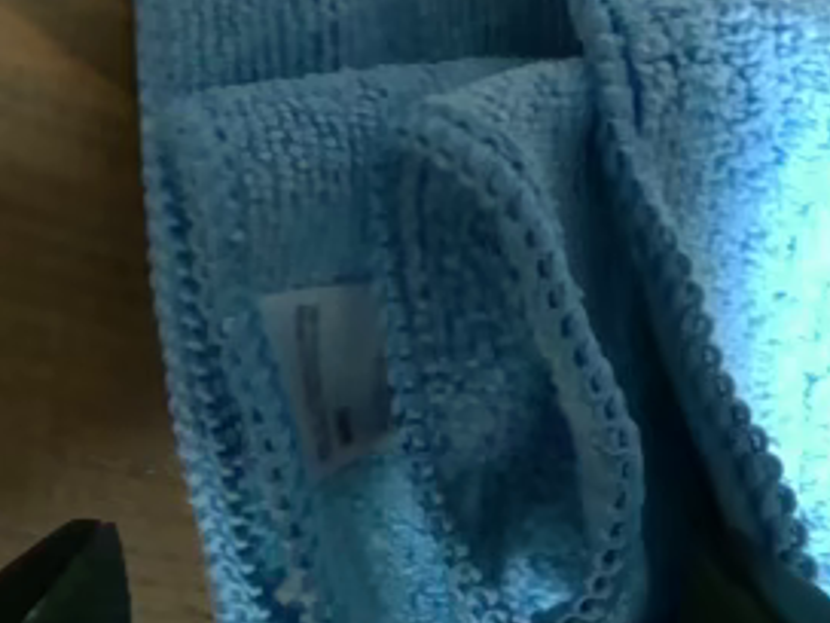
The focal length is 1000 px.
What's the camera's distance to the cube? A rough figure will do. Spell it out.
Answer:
not visible
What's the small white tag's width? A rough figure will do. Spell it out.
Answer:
one centimetre
